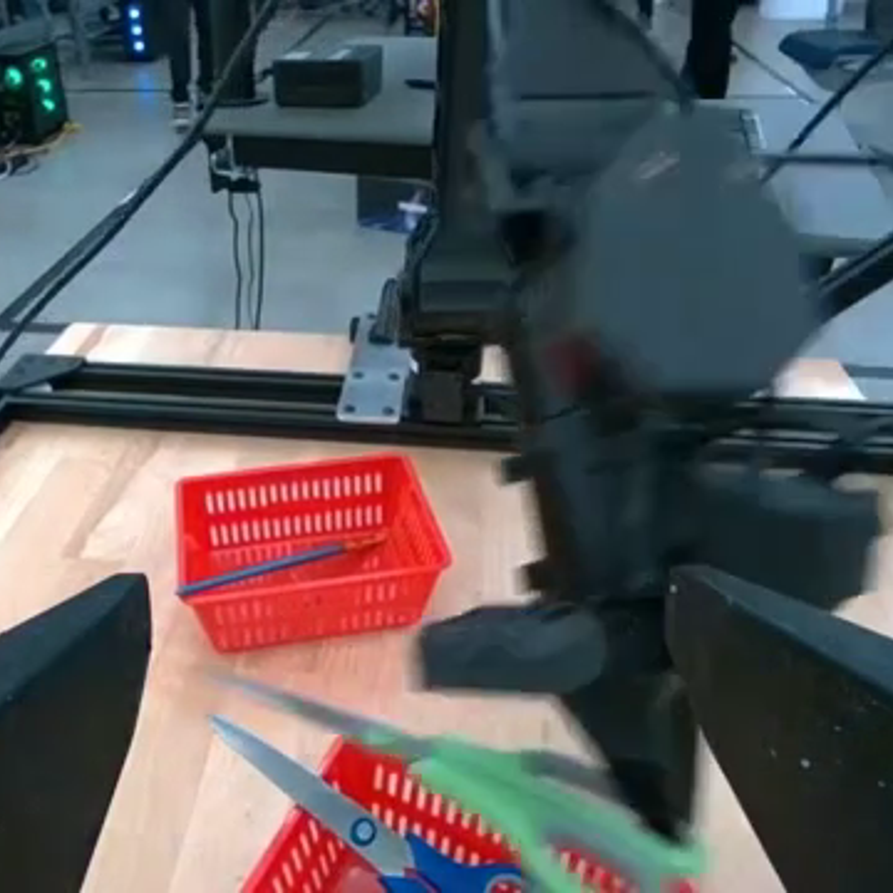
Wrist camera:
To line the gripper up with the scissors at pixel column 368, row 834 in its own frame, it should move 0.5 cm right and 20.3 cm down.
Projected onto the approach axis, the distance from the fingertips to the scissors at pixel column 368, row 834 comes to 15.9 cm.
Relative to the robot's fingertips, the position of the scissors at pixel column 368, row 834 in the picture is lower.
